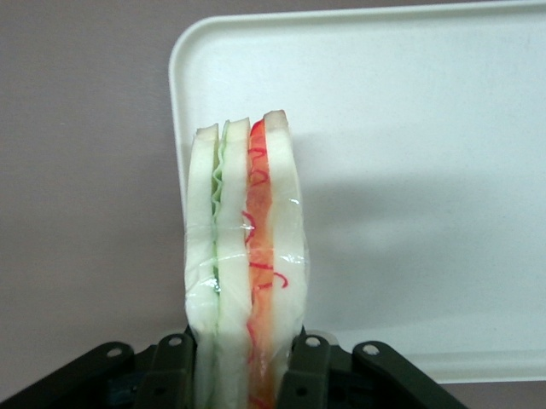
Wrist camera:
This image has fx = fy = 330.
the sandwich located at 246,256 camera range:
0.12 m
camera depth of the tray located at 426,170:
0.23 m
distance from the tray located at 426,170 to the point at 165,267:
0.20 m
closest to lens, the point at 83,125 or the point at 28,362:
The point at 83,125
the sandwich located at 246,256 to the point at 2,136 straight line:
0.22 m
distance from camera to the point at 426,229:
0.24 m
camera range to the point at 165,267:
0.25 m
